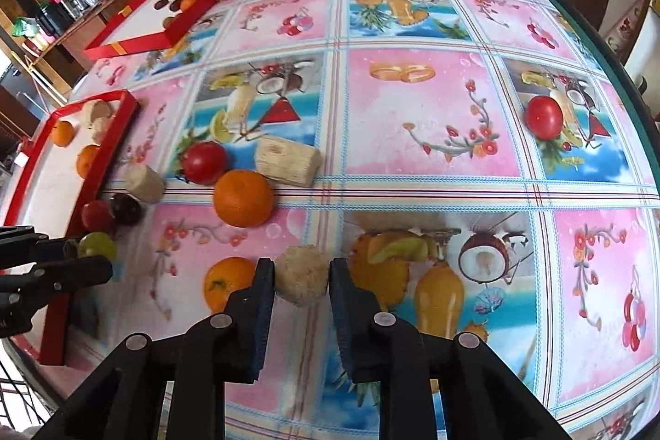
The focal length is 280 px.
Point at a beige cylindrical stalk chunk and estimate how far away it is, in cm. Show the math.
Location: (301, 276)
Edges: (300, 245), (304, 307)
Size in the image = sqrt((304 - 300)^2 + (307 - 245)^2) = 62 px
Real size: about 2.7 cm
Distance = focal length * real size / size in the image = 280 * 2.7 / 62 = 12.2 cm
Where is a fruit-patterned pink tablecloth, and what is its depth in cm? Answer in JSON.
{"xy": [412, 126], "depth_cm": 18.2}
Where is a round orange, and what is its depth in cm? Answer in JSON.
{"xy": [226, 282], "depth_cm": 13.4}
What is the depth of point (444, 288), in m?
0.135
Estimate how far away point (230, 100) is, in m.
0.238
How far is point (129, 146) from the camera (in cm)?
25.3
